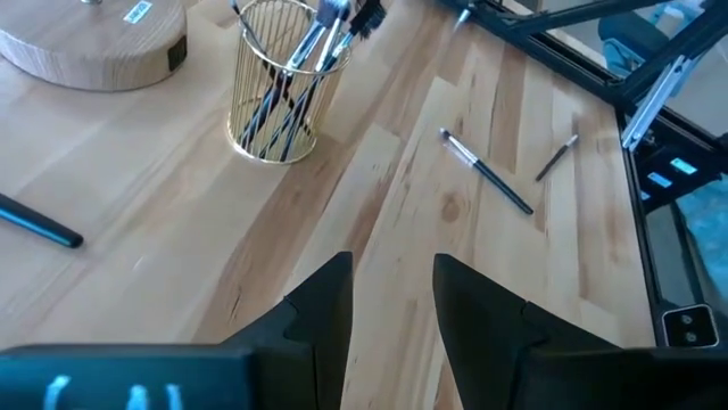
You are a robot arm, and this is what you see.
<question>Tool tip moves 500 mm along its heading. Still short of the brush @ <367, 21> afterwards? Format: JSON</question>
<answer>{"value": false}</answer>
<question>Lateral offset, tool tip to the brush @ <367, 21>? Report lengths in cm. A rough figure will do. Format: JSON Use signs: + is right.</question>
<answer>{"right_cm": -1}</answer>
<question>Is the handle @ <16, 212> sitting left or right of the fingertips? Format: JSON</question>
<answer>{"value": "left"}</answer>
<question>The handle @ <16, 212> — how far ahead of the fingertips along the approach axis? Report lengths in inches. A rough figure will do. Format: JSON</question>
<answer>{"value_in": 4}</answer>
